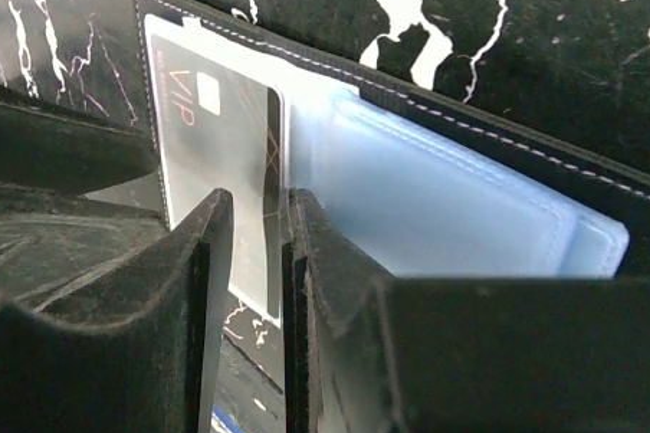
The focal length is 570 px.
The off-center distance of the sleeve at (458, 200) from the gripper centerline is 4 cm to the right.
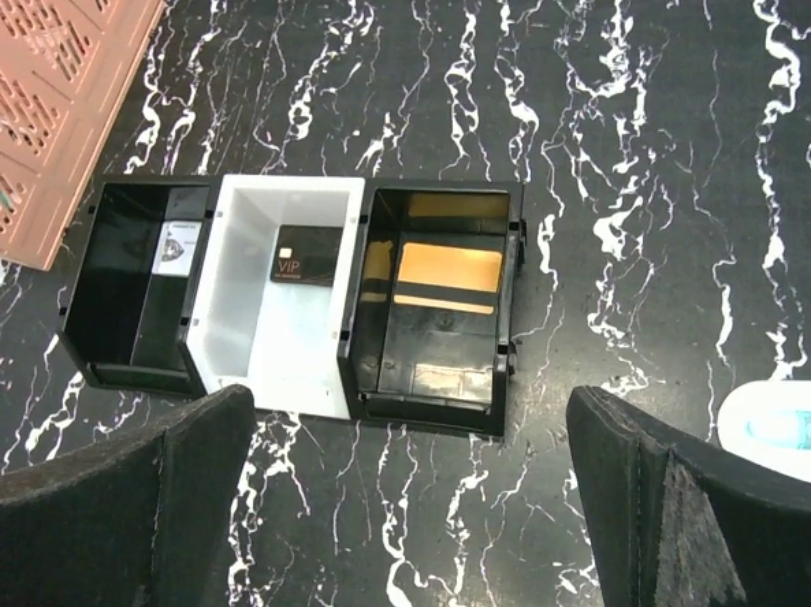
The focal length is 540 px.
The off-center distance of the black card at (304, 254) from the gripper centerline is 11 cm to the left.
